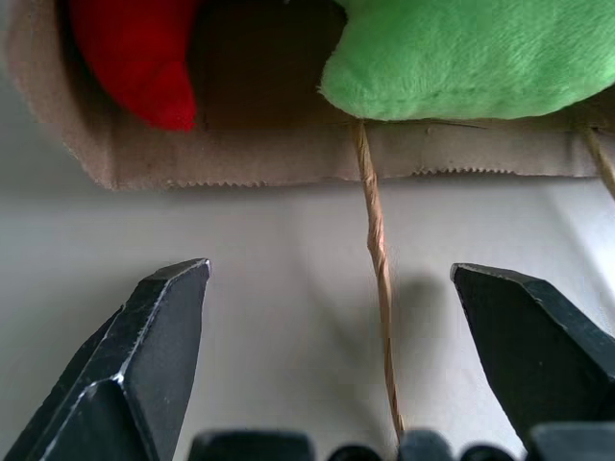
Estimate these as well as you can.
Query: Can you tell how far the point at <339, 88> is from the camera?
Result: 89 mm
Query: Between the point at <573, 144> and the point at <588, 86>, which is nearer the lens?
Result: The point at <588, 86>
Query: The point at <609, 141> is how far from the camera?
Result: 128 mm
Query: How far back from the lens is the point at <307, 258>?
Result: 116 mm
